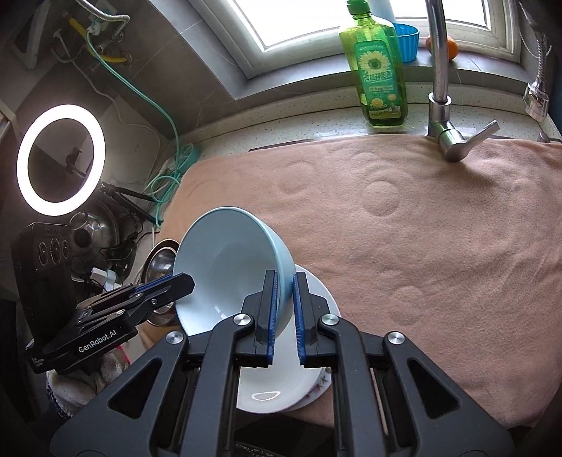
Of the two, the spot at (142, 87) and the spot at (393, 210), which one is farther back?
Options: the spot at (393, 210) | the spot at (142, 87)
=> the spot at (142, 87)
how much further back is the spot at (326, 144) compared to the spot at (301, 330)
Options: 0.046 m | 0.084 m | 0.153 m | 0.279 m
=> 0.279 m
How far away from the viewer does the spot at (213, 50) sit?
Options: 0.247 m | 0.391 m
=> 0.391 m
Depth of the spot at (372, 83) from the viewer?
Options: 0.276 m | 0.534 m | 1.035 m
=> 0.276 m
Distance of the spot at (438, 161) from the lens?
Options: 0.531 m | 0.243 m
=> 0.243 m
